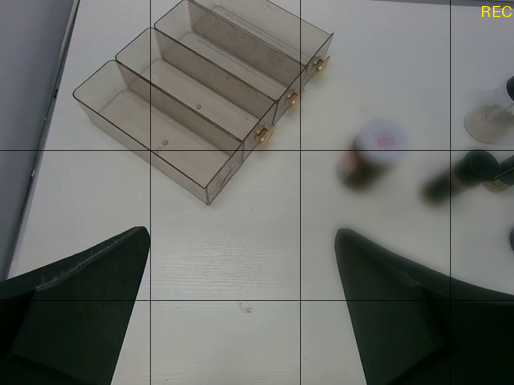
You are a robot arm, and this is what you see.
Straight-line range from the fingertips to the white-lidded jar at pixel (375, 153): 26.7 cm.
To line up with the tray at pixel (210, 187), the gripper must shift left.
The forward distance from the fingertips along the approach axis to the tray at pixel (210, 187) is 17.0 cm.
